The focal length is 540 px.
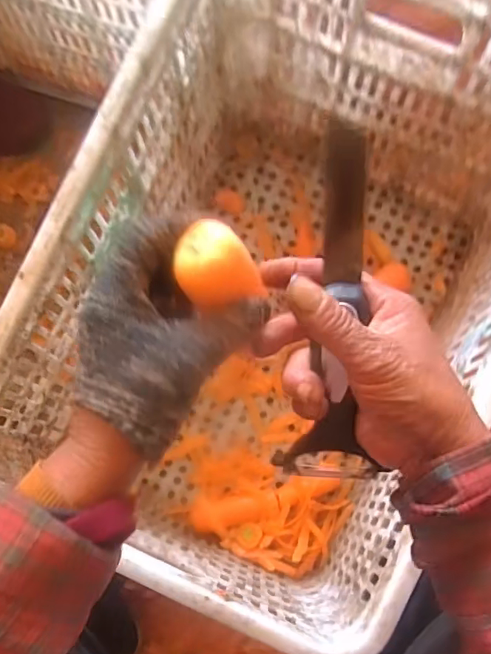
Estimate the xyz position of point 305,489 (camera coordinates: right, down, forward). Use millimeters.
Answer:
(80, 219, 686)

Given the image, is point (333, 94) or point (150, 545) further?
point (333, 94)

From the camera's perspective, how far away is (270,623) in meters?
0.400

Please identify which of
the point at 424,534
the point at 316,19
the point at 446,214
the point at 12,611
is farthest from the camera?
the point at 446,214

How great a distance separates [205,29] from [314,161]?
0.816 feet

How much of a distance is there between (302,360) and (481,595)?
0.507 feet

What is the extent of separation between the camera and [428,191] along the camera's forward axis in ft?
2.724

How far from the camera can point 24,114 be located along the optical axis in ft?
2.911

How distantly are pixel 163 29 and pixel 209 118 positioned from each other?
0.629 feet

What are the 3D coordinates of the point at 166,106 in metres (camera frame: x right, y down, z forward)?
(-0.083, -0.211, 0.616)

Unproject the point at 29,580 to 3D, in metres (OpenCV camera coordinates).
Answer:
(-0.105, 0.123, 0.235)

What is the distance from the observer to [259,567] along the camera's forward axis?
2.117 ft

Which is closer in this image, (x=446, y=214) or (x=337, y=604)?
(x=337, y=604)

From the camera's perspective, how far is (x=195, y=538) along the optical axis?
0.677 meters

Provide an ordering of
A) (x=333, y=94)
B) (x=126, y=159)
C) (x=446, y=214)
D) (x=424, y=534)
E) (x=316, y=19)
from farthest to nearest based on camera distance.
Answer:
(x=446, y=214), (x=333, y=94), (x=316, y=19), (x=126, y=159), (x=424, y=534)

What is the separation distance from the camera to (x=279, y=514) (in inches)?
26.41

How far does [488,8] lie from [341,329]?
44.1cm

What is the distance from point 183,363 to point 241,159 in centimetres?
64.3

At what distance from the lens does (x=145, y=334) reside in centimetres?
27.8

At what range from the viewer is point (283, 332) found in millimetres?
306

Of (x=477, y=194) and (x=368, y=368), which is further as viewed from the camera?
(x=477, y=194)

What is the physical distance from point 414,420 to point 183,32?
483mm

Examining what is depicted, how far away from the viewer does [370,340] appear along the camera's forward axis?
0.270m
